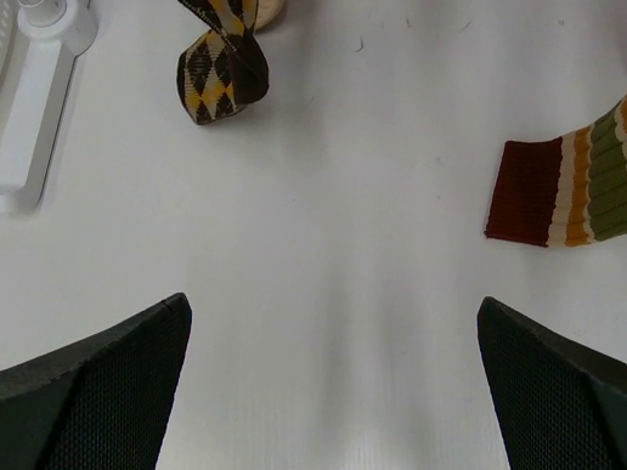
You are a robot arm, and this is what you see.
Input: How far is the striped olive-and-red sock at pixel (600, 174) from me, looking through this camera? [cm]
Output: 25.8 cm
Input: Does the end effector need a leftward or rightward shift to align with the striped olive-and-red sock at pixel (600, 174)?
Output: right
